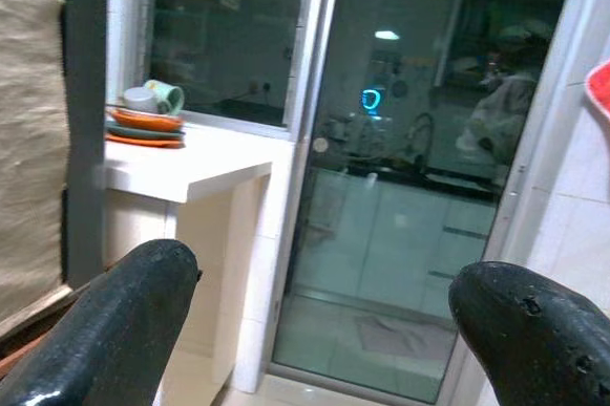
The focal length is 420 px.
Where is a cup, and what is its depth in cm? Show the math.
Position in the image: (169, 95)
Opposite edges: (158, 111), (167, 84)
Apparent size = sqrt((167 - 158)^2 + (111 - 84)^2) = 28 px
Actual size ≈ 6.7 cm
Depth = focal length * actual size / apparent size = 420 * 6.7 / 28 = 100.5 cm
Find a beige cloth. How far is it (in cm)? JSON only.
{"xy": [11, 95], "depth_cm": 38.1}
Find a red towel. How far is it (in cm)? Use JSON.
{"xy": [608, 80], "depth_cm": 88.1}
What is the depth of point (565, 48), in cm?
99.0
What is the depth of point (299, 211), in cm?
128.8
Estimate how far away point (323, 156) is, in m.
1.22
